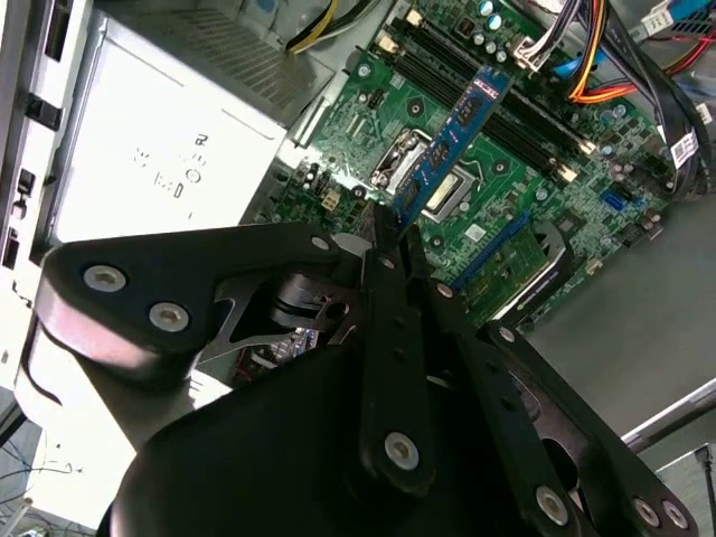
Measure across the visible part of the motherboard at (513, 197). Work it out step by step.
True size ≈ 24.3 cm
Endpoints: (344, 87), (606, 258)
Size in pixels = sqrt((606 - 344)^2 + (258 - 87)^2) = 313 px
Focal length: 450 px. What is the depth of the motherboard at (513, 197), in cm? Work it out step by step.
Distance from the camera = focal length * true size / size in pixels = 450 * 24.3 / 313 = 34.9 cm
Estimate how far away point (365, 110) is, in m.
0.31
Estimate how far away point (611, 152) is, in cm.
30.7
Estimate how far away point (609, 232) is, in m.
0.34
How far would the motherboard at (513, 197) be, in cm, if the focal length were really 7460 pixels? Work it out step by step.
Distance from the camera = focal length * true size / size in pixels = 7460 * 24.3 / 313 = 579.2 cm
